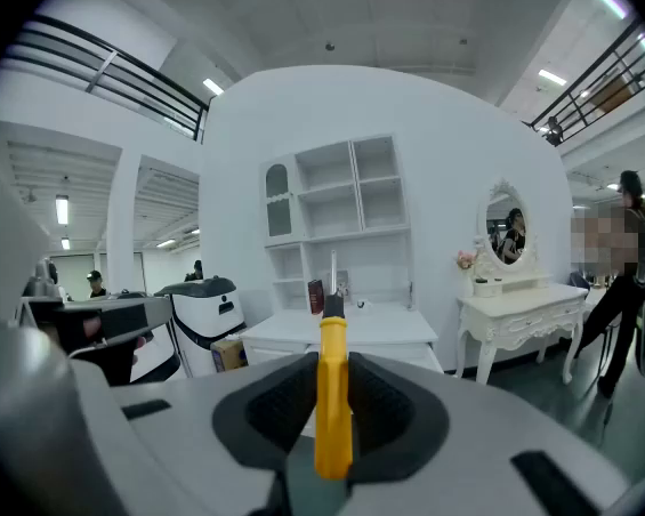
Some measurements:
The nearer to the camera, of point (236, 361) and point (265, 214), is point (236, 361).
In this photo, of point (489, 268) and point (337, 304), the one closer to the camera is point (337, 304).
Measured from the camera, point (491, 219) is 0.965 meters away.
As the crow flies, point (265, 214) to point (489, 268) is 1.720 meters.
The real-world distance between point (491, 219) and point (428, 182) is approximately 0.581 meters.
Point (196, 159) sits 1.844 meters from the camera.
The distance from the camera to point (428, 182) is 1.104 meters.
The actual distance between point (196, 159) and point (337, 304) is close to 2.738 meters.
